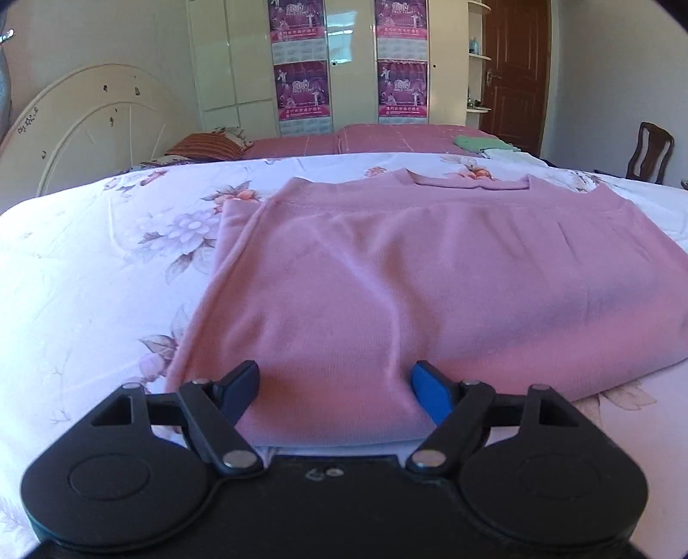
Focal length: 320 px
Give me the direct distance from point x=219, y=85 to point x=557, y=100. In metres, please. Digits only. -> 3.21
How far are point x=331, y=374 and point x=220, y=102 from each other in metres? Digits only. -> 2.43
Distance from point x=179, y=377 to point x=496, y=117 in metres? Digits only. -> 3.37
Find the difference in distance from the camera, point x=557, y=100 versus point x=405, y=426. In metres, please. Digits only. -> 2.17
